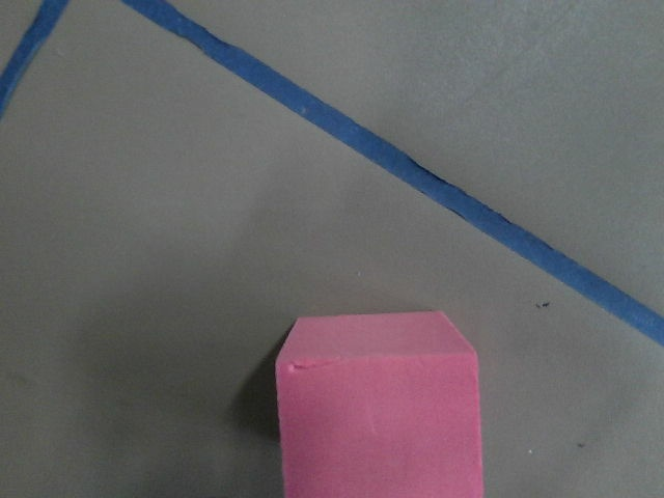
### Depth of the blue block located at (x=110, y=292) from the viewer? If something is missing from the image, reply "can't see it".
can't see it

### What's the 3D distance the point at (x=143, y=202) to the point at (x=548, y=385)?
19.0 cm

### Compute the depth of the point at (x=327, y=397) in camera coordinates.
14.8 cm

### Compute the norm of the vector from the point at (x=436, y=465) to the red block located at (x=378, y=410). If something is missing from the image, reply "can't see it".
2.5 cm

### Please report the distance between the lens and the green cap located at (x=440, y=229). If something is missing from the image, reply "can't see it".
can't see it

